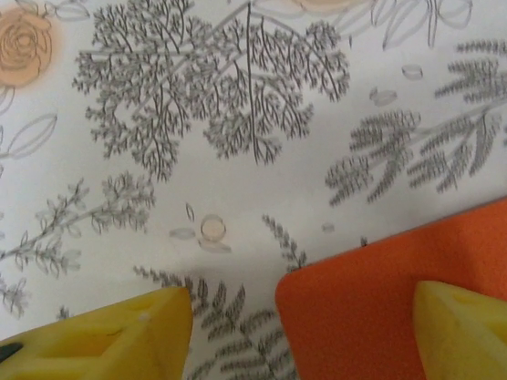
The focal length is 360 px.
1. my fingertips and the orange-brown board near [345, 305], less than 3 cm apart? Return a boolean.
True
